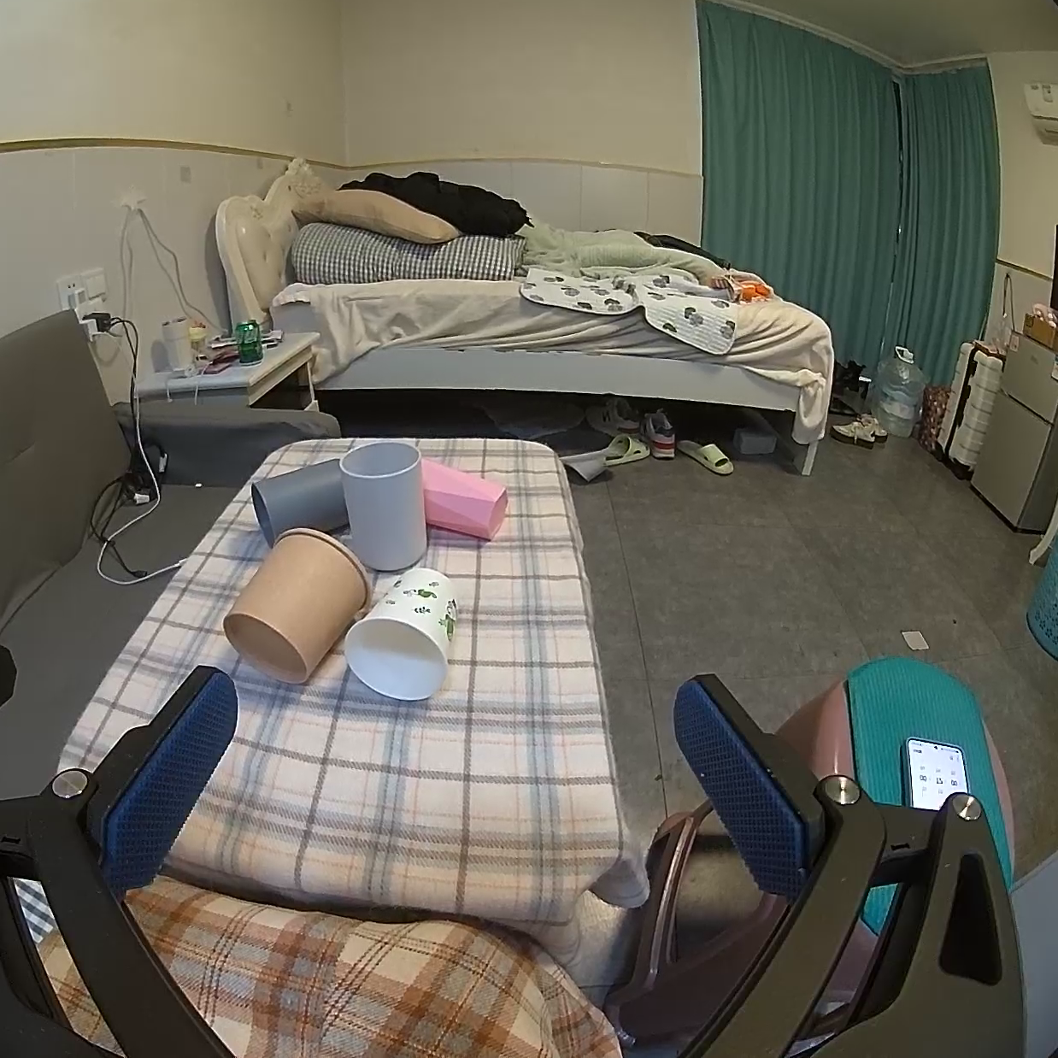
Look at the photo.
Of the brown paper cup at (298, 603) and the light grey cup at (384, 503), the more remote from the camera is the light grey cup.
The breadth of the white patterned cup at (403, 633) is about 6.3 centimetres.
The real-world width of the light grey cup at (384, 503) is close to 6.9 centimetres.
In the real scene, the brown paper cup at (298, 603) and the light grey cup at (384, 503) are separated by 12.6 centimetres, point to point.
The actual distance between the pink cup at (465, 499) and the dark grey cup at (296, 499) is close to 16.2 centimetres.
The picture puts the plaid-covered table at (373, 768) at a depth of 30.6 centimetres.
